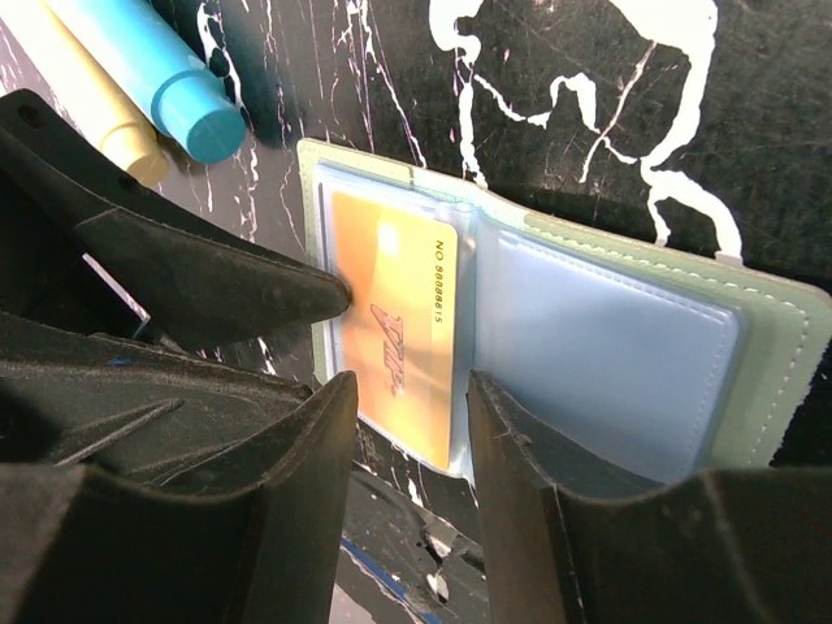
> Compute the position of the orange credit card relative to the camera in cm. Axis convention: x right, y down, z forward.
[-0.7, -1.7, 15.3]
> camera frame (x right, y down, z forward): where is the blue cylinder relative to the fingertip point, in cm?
[-11.1, -12.9, 4.6]
